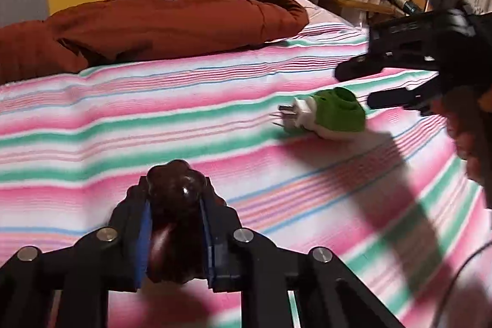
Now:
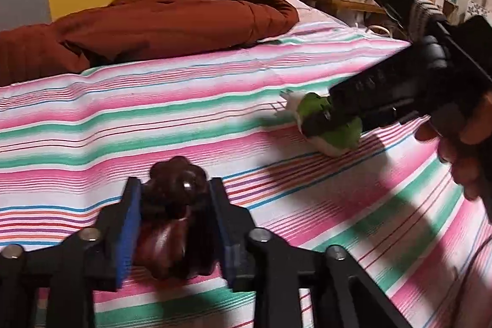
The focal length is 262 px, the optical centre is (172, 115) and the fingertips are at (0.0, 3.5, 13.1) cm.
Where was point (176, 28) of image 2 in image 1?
[181, 27]
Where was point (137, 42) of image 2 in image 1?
[139, 41]
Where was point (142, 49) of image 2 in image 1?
[145, 49]
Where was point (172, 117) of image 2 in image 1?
[177, 128]
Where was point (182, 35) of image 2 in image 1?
[187, 34]
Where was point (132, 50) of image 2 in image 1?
[134, 50]
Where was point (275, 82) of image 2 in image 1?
[284, 88]
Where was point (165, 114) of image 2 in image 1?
[169, 124]
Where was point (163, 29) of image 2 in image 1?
[167, 28]
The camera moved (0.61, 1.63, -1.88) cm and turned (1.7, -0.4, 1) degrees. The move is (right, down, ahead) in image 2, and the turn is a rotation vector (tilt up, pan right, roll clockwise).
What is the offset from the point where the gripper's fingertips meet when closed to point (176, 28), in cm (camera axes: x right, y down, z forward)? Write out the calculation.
Same point in image 1: (181, 27)
Lens distortion: small
With the camera's turn undone = (181, 27) rotated by (-1.7, 0.4, -1) degrees = (181, 35)
Shift in y = 35 - 28 = 7 px, too small to triangulate
Depth: about 34.9 cm
Right of the camera: about 0.5 cm
Down from the camera: about -12.1 cm
Offset = (right, down, depth) - fingertips = (0.5, -12.1, 34.9) - (0.0, 3.5, 13.1) = (0.5, -15.6, 21.8) cm
Would closing now pinch that exact spot? no
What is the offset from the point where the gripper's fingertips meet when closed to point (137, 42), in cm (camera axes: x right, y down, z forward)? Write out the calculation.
Same point in image 1: (139, 41)
Lens distortion: small
With the camera's turn undone = (139, 41) rotated by (-1.7, 0.4, -1) degrees = (140, 50)
Shift in y = 50 - 42 = 8 px, too small to triangulate
Depth: about 34.7 cm
Right of the camera: about -4.9 cm
Down from the camera: about -10.0 cm
Offset = (right, down, depth) - fingertips = (-4.9, -10.0, 34.7) - (0.0, 3.5, 13.1) = (-4.9, -13.5, 21.6) cm
Would closing now pinch that exact spot? no
